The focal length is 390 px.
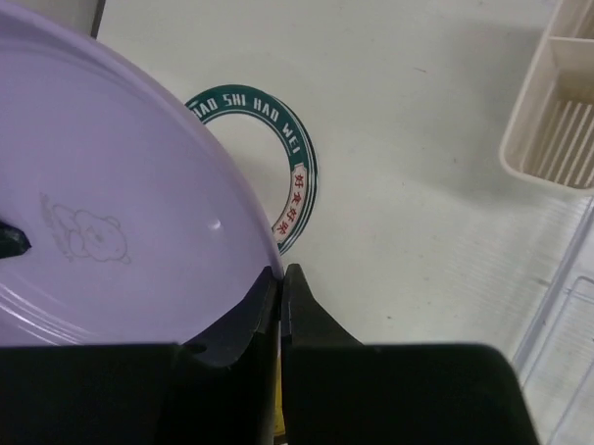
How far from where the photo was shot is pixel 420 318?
0.334 m

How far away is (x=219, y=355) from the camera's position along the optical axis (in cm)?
6.8

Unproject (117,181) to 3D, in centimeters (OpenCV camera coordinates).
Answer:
(-7.7, -1.7, 16.6)

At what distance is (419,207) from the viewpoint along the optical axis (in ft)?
1.082

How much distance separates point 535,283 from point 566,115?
129mm

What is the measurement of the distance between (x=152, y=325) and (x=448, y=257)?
237mm

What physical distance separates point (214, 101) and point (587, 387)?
0.398 m

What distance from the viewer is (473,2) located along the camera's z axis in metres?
0.304

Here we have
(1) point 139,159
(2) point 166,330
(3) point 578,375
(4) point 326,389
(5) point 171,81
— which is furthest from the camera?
(5) point 171,81

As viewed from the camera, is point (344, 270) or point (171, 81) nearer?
point (344, 270)

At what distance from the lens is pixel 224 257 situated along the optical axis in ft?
0.542

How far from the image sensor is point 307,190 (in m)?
0.341

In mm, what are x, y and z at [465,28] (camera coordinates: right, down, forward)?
(135, -155, 308)

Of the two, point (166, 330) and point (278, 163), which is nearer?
point (166, 330)

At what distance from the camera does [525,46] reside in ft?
0.958

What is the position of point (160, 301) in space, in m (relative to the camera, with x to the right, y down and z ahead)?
(-0.068, 0.039, 0.191)

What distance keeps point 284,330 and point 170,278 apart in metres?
0.113

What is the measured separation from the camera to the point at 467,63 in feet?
1.013

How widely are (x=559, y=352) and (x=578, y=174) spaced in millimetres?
135

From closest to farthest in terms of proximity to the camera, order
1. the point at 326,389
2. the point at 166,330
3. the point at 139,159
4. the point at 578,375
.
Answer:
the point at 326,389
the point at 139,159
the point at 166,330
the point at 578,375

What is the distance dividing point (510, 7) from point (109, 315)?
0.351m

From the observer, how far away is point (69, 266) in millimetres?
194
